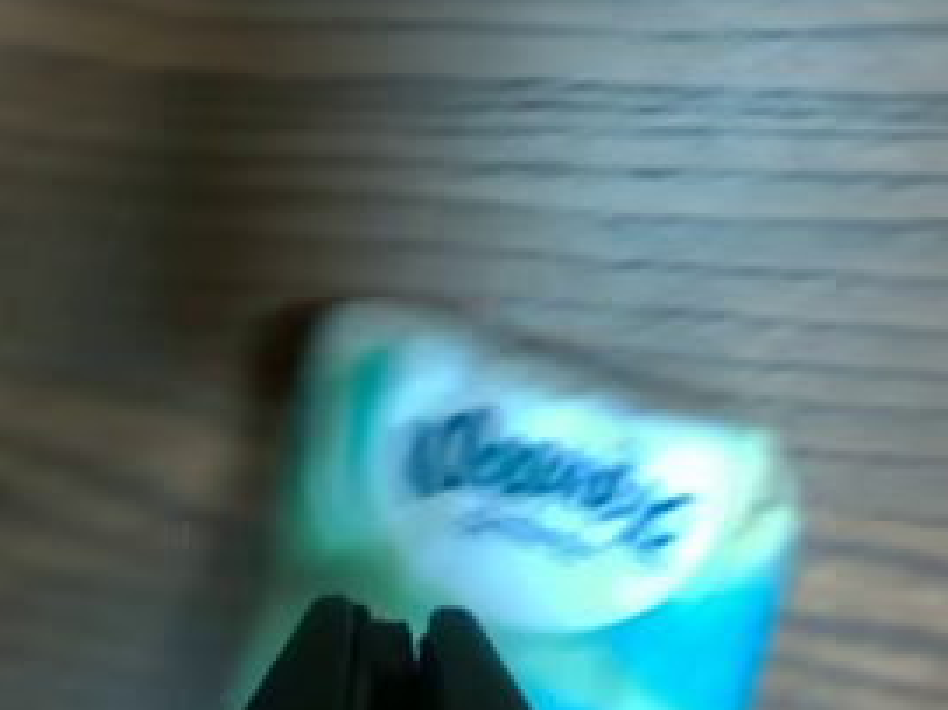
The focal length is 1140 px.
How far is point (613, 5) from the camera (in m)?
0.140
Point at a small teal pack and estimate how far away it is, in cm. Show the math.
Location: (522, 494)
Edges: (284, 501), (759, 672)
Apparent size = √((759 − 284)² + (672 − 501)²) = 505 px
Real size ≈ 5.2 cm
Depth = focal length × real size ÷ apparent size = 1140 × 5.2 ÷ 505 = 11.7 cm
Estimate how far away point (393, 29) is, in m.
0.140
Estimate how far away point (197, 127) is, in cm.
14.1
